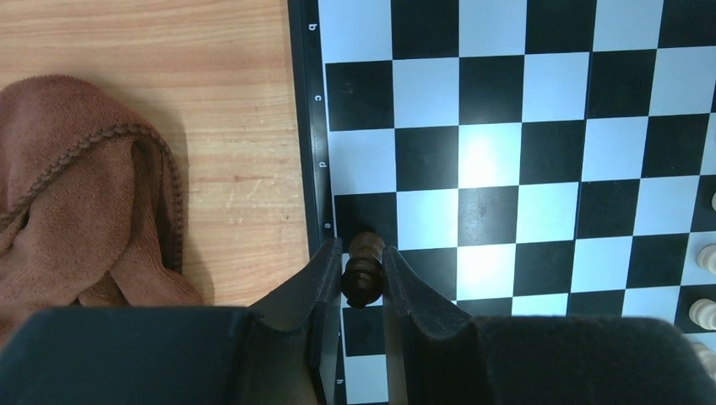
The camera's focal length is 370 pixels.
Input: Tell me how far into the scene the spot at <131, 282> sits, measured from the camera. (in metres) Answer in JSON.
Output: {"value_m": 0.183}
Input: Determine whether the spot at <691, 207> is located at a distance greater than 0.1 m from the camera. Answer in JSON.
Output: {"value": true}
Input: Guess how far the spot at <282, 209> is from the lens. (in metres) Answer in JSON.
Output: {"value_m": 0.202}
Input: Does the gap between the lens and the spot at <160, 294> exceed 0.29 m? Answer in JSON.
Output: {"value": false}
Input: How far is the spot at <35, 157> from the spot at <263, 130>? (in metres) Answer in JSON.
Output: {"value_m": 0.096}
